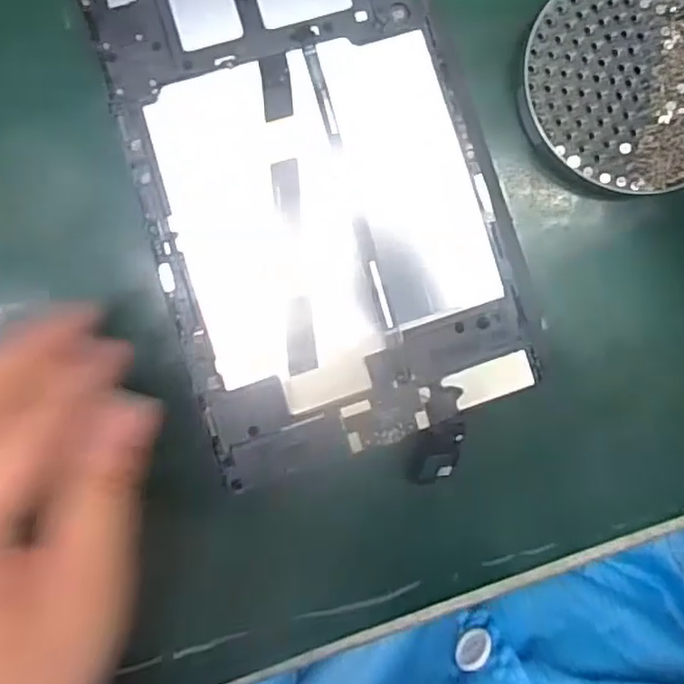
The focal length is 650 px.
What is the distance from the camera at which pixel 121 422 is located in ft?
0.872

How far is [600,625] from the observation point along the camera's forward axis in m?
0.395

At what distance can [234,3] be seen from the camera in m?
0.275

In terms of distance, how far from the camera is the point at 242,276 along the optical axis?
296 mm

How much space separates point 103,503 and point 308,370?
9.2 cm

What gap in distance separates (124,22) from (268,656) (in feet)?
0.978

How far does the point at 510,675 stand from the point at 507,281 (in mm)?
188

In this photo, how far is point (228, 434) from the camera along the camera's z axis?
0.305 m

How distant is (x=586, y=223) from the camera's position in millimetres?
315

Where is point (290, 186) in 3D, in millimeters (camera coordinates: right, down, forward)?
(-23, -73, 289)

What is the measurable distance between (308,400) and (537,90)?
184 millimetres

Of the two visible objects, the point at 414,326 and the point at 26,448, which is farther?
the point at 414,326

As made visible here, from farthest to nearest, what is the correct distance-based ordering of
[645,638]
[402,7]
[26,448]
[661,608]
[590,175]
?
[661,608] > [645,638] > [590,175] > [402,7] > [26,448]

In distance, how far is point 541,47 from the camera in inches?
11.48

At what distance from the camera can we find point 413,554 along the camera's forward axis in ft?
1.120

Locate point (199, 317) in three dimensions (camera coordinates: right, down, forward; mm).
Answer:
(-61, -16, 299)

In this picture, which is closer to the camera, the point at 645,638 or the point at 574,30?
the point at 574,30

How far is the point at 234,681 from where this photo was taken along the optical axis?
0.351 m

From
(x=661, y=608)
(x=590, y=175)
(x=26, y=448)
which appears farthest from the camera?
(x=661, y=608)

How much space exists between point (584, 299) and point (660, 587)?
0.239 metres

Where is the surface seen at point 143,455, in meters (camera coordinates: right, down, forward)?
(-0.072, 0.037, 0.271)

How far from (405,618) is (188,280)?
19.1 centimetres

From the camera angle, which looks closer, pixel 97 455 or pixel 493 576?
pixel 97 455
